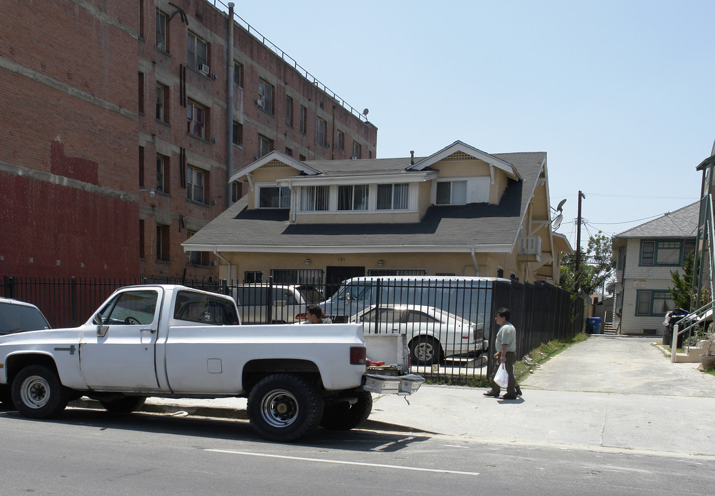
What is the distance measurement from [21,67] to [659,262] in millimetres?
34014

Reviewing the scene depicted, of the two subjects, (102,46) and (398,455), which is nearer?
(398,455)

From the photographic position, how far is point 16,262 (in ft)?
67.7

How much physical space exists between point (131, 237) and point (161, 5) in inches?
416

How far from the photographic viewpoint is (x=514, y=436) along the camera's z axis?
879cm

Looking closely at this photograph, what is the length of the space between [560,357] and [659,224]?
25871 mm

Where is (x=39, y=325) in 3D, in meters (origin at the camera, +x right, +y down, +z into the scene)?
(-5.06, 1.24, 10.54)

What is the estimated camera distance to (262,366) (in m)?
7.91

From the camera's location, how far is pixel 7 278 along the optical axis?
14.4 m

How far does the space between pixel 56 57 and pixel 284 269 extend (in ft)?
34.1

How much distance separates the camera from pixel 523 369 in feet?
46.1

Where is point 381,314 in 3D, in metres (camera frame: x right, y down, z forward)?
(0.49, 1.36, 13.55)

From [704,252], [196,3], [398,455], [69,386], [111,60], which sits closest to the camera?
[398,455]

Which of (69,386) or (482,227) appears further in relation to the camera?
(482,227)

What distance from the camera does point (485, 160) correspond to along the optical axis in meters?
23.0

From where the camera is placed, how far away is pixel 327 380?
300 inches

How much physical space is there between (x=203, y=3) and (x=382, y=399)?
26.2 m

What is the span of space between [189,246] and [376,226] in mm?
6804

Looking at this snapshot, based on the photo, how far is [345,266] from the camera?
2314cm

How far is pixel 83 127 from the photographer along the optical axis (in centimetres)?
2320

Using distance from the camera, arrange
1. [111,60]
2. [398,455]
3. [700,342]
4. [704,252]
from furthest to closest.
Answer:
[111,60]
[704,252]
[700,342]
[398,455]

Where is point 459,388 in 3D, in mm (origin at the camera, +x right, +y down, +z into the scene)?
(1870, 2571, 12125)

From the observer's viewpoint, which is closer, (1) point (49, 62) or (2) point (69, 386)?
(2) point (69, 386)
